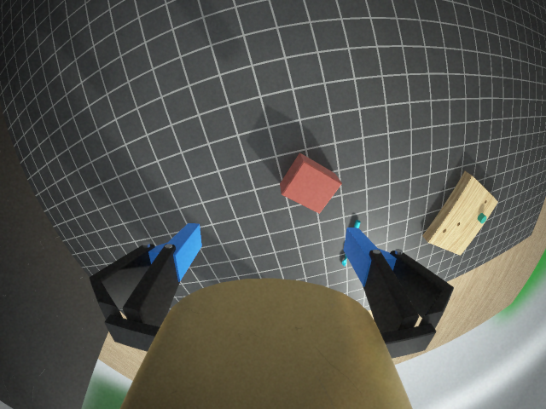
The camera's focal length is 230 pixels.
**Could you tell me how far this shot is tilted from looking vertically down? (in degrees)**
30

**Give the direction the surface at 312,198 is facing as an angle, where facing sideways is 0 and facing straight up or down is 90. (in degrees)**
90

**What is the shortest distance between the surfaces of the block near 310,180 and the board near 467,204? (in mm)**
158

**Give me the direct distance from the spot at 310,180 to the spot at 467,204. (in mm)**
216

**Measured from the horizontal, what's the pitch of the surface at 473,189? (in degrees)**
0

